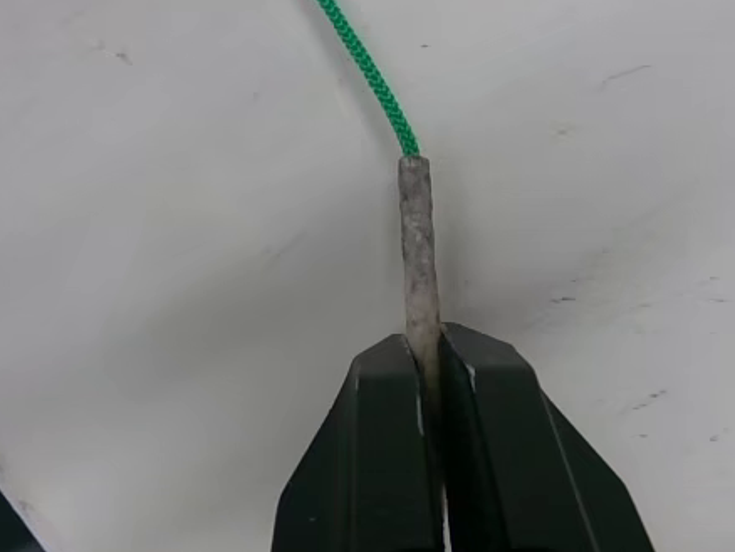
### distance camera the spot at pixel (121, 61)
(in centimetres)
10.3 cm.

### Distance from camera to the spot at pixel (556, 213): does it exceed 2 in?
Yes.

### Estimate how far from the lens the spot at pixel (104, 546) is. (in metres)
0.108 m.

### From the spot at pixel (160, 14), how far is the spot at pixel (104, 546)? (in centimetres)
8.7 cm.

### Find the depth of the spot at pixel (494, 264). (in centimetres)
10.7 cm.

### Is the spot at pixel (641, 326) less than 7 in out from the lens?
Yes.

